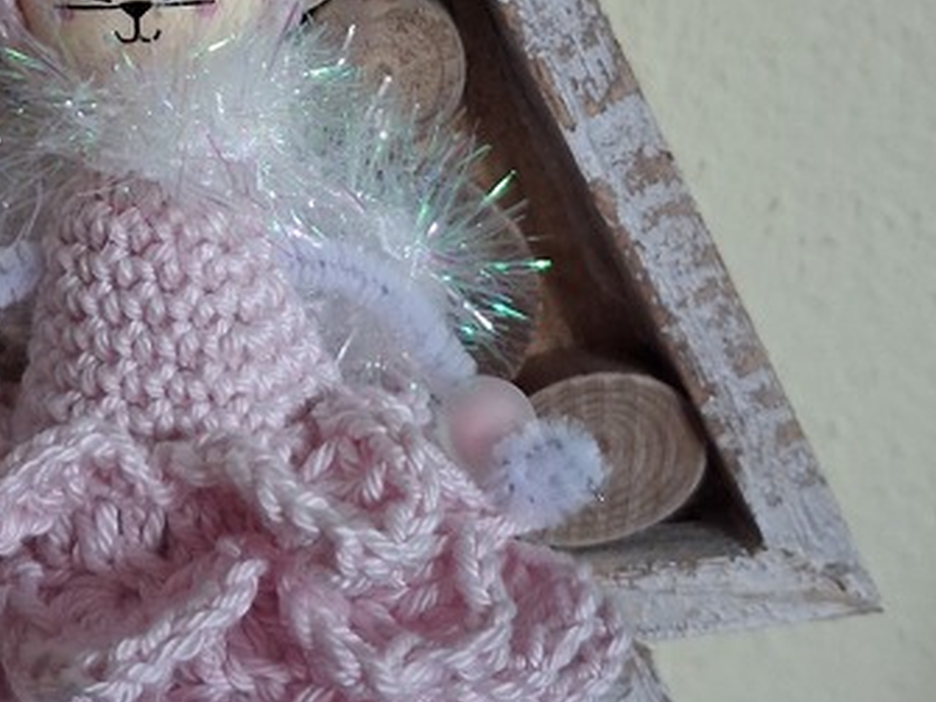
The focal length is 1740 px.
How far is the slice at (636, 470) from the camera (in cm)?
27.6
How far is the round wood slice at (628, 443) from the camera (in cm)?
27.6
